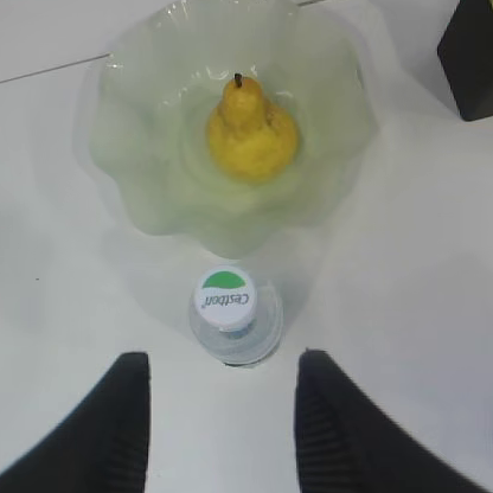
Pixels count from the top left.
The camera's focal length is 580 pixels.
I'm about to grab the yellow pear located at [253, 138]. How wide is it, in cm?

7.2 centimetres, roughly.

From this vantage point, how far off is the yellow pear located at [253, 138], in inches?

I'd estimate 16.9 inches.

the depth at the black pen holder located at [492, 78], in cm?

Depth: 42.2 centimetres.

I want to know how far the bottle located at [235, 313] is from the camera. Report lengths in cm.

I'd estimate 28.8 centimetres.

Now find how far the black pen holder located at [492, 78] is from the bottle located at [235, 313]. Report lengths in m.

0.278 metres

